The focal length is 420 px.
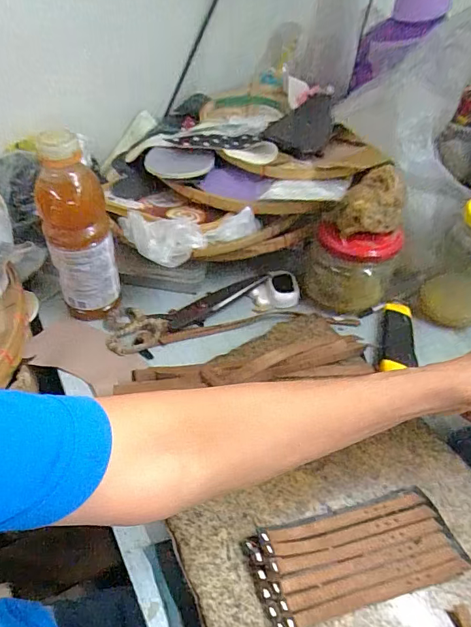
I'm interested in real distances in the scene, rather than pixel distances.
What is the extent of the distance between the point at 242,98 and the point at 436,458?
0.556 metres

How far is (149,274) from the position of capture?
1.807 ft

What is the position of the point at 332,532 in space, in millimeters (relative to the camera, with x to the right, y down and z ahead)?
(73, 174, 306)

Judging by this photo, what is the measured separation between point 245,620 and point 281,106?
26.31 inches

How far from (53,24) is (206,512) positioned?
64.2 centimetres

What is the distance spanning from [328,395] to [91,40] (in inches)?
23.67

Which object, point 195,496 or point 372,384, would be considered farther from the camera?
point 372,384

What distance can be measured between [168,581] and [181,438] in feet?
0.507

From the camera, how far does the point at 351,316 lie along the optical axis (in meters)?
0.534

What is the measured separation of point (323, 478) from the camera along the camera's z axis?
348 mm

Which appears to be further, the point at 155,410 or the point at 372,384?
the point at 372,384

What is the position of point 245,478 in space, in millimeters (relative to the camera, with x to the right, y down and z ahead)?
(5, 110, 255)

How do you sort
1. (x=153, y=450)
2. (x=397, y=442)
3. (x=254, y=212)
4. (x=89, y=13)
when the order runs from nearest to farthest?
(x=153, y=450) → (x=397, y=442) → (x=254, y=212) → (x=89, y=13)

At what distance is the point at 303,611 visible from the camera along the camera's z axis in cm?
26.0

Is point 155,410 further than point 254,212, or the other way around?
point 254,212

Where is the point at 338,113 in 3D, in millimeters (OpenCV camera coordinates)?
(109, -217, 568)

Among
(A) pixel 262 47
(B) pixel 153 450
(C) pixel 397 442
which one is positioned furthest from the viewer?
(A) pixel 262 47

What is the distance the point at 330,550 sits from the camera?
295 mm

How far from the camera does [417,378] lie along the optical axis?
1.044 feet

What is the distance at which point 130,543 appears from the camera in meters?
0.312

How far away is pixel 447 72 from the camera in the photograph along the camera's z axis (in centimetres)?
54.0

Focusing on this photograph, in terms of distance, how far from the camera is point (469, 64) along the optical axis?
0.554 meters

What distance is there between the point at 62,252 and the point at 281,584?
1.246 ft
